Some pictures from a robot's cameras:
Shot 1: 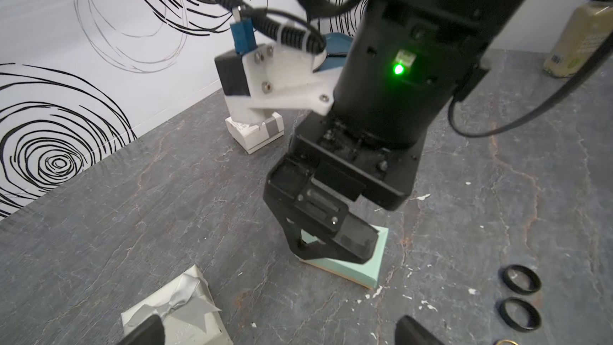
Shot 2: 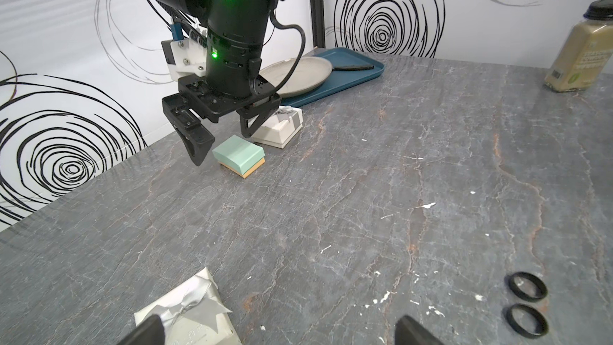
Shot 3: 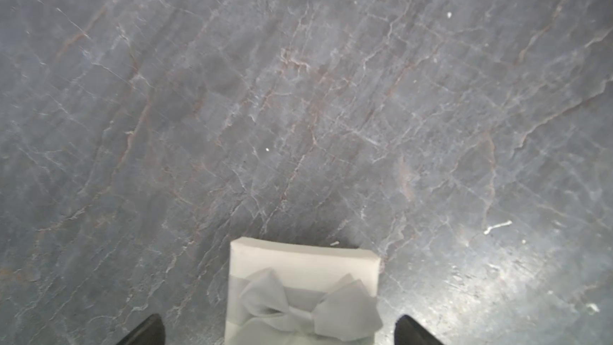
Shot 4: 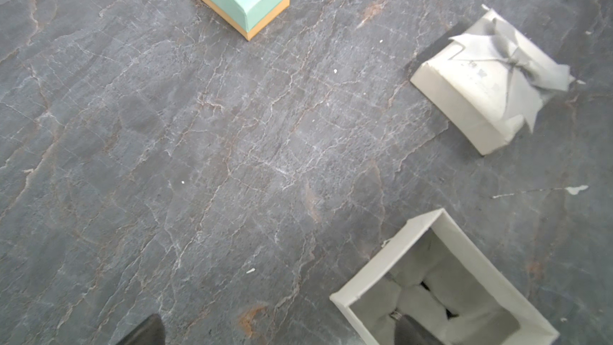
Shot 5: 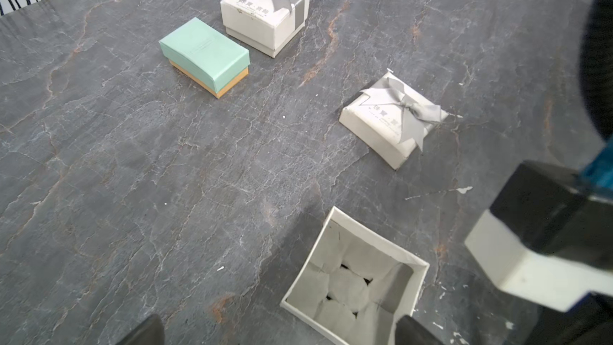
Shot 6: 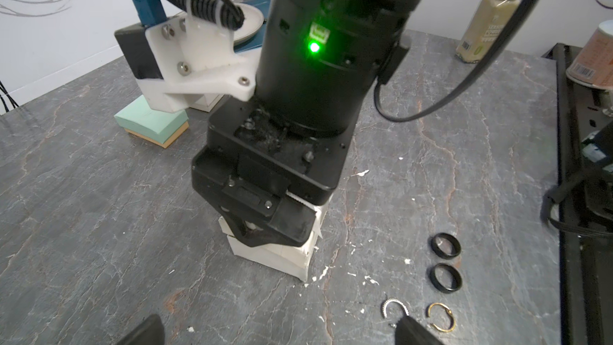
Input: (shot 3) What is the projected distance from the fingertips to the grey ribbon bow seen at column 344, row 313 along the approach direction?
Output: 0.010 m
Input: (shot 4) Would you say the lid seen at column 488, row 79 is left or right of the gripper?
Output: right
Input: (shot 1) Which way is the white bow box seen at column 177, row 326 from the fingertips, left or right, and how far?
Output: left 0.086 m
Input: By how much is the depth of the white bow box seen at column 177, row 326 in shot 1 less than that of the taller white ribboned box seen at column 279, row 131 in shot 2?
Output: 0.205 m
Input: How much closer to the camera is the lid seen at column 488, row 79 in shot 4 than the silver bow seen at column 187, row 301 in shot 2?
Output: 0.057 m
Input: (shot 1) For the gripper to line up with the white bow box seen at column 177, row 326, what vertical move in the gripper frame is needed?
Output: down 0.099 m
